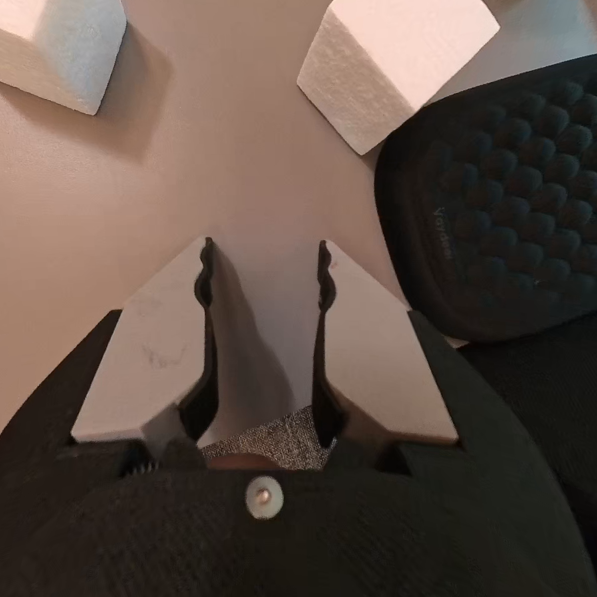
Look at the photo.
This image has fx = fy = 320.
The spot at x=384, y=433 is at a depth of 2.6 inches.
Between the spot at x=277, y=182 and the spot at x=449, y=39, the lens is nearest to the spot at x=449, y=39.
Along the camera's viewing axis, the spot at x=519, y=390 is 6.6 inches out.
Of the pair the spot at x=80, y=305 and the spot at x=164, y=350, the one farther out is the spot at x=80, y=305.
